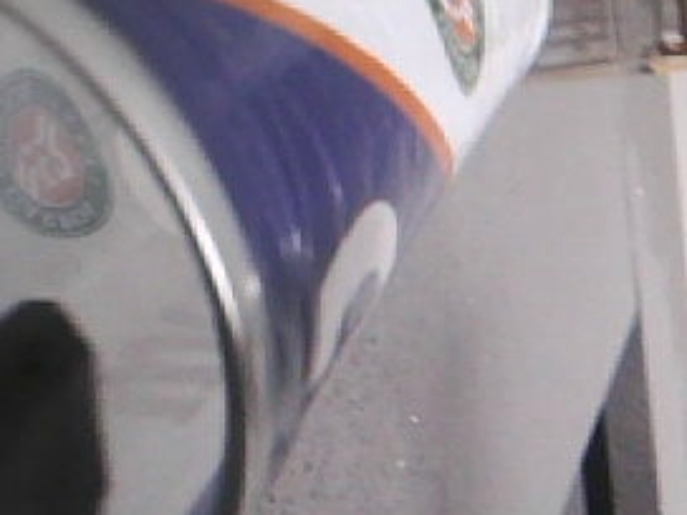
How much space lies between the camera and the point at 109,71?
0.364 feet

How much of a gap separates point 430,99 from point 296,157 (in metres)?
0.04

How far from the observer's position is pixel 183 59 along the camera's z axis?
11.8 centimetres

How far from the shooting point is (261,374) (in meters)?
0.12

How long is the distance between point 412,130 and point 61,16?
59mm

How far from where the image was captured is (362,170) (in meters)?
0.14

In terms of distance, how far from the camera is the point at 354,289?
5.86 inches

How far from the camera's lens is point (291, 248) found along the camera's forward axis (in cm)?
12.8

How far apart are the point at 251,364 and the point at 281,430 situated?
0.01 metres

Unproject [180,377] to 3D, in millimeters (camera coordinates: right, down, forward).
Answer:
(-22, 16, 170)

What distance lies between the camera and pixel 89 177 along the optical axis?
0.546ft

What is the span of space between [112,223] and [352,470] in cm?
17.2

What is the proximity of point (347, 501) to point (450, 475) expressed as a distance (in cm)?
9.7

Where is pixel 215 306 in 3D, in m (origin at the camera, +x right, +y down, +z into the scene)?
(-0.012, 0.004, 0.115)

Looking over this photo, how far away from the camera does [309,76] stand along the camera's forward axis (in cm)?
13.5

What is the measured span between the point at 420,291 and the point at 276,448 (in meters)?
0.27

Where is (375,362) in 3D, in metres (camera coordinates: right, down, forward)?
(0.009, 0.029, 0.350)

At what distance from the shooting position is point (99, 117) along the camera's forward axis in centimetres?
16.5
